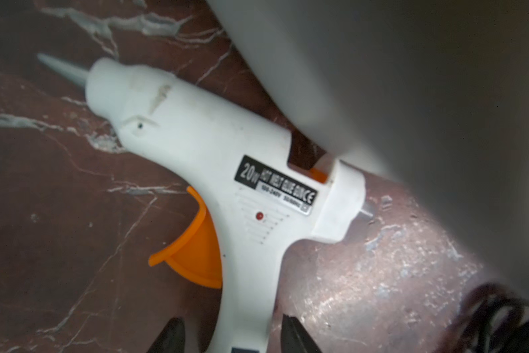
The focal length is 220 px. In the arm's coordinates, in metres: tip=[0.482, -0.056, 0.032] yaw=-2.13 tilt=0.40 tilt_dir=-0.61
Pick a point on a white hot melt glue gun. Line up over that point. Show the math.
White hot melt glue gun: pixel (207, 145)
Where the gripper would land: (232, 325)
Gap right in the image ≈ -0.009 m
Gap up in the image ≈ 0.069 m
Image right, in the arm's axes = (cos(yaw), sin(yaw)) = (cos(-2.13), sin(-2.13)) = (-0.531, -0.848)
Image up, in the arm's axes = (-sin(yaw), cos(yaw)) = (0.848, -0.531)
Move = gap right × image right + gap up × image up = -0.009 × (-0.531, -0.848) + 0.069 × (0.848, -0.531) = (0.063, -0.029) m
New position = tip + move = (0.482, -0.056) + (0.063, -0.029) = (0.545, -0.085) m
Distance to move = √(0.063² + (-0.029)²) = 0.069 m
Lined up before moving (within 0.02 m)? 0.069 ≥ 0.02, so no
